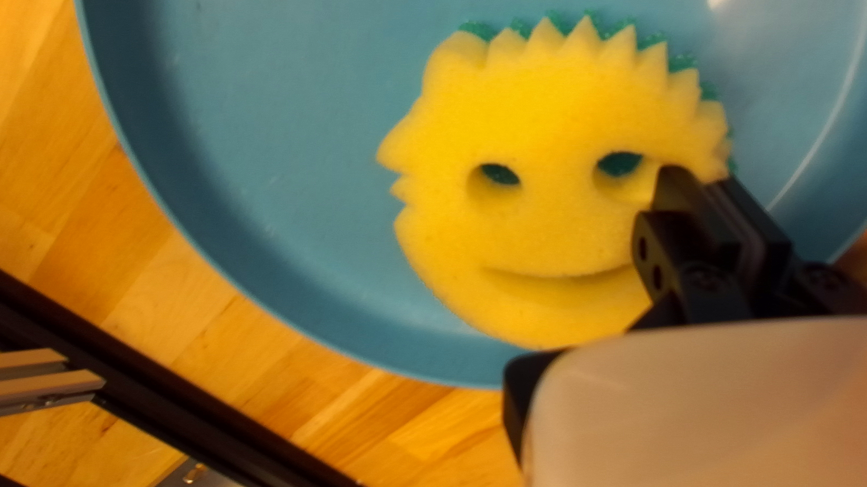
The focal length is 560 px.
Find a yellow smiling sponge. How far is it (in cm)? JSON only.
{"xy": [554, 220], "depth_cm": 16.1}
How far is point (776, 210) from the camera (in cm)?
20.3
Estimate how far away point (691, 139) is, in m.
0.14
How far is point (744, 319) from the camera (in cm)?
9.9
